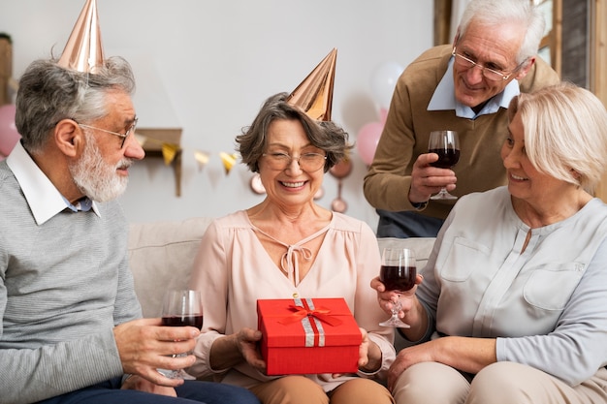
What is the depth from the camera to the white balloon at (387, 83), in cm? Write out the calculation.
Opposite edges: (396, 62), (377, 109)
Actual size parallel to the image plane ≈ 41.8 cm
Apparent size = sqrt((396 - 377)^2 + (109 - 62)^2) = 51 px
Focal length ≈ 710 px
Depth = focal length * actual size / apparent size = 710 * 41.8 / 51 = 581.9 cm
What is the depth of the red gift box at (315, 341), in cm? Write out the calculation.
Opposite edges: (260, 339), (362, 339)
Actual size parallel to the image plane ≈ 25.9 cm
Apparent size = 362 - 260 = 102 px
Depth = focal length * actual size / apparent size = 710 * 25.9 / 102 = 180.3 cm
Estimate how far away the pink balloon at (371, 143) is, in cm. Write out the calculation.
Opposite edges: (377, 121), (364, 163)
Actual size parallel to the image plane ≈ 36.3 cm
Apparent size = sqrt((377 - 364)^2 + (163 - 121)^2) = 44 px
Depth = focal length * actual size / apparent size = 710 * 36.3 / 44 = 585.7 cm
